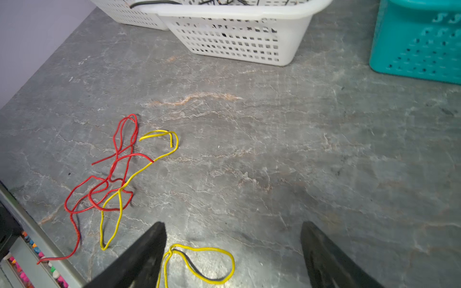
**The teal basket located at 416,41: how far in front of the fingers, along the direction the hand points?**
12.1 cm

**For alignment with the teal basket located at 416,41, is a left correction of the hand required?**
Nope

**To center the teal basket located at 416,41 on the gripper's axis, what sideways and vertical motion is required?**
Right: 18.6 cm / up: 9.6 cm

